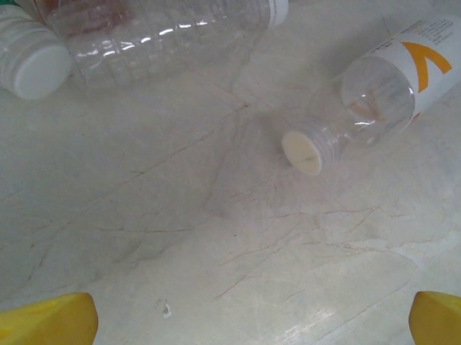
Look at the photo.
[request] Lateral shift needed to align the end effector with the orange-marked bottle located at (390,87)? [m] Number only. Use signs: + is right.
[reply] 0.102
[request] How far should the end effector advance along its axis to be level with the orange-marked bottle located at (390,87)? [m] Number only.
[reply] 0.169
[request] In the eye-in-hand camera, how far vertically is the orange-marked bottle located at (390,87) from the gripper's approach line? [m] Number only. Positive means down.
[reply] -0.042
